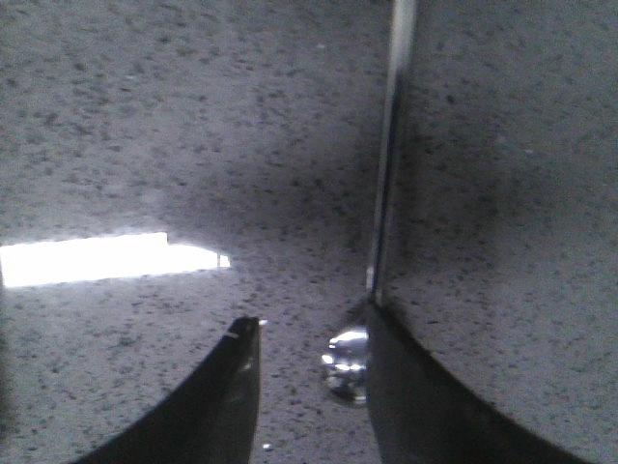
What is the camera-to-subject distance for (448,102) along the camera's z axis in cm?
18.5

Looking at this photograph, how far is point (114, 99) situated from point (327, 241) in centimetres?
9.7

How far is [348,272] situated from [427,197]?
44 millimetres

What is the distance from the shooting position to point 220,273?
0.19 m

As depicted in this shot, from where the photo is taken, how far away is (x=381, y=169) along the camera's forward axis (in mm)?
188

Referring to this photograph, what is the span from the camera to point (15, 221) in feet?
0.60

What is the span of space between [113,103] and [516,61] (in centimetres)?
15.3

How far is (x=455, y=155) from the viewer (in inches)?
7.45

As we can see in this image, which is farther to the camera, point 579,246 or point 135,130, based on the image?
point 579,246

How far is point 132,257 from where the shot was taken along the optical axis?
0.614 ft

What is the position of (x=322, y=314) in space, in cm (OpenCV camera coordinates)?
(0.7, 3.9, 19.7)

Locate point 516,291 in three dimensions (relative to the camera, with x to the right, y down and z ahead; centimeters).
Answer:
(8.8, 3.0, 20.2)

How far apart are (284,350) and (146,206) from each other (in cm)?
8.1

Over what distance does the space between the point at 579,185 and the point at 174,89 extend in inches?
6.49

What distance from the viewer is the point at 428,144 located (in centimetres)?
18.8

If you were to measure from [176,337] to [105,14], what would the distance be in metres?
0.12

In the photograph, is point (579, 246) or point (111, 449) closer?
point (111, 449)

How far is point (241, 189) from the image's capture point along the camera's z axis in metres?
0.19

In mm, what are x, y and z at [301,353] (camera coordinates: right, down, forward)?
(-2, 55, 200)

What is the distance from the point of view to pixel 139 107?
17.8 cm

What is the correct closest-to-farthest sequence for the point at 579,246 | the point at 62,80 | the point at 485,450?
1. the point at 485,450
2. the point at 62,80
3. the point at 579,246

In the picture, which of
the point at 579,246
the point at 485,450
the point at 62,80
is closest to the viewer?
the point at 485,450

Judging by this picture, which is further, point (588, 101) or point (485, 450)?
point (588, 101)
